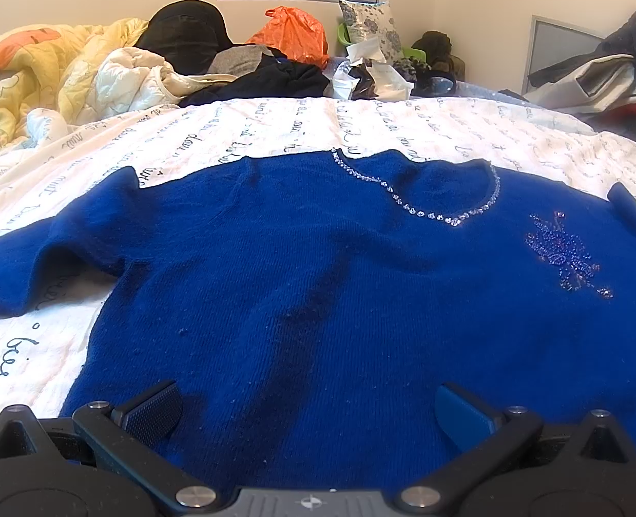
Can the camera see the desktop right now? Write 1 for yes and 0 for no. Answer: 0
Say which is more distant from the camera: the spot at (242, 289) or the spot at (451, 432). Answer: the spot at (242, 289)
Where along the depth axis is the spot at (534, 156), counting from the camera, in cm? Answer: approximately 44.0 cm
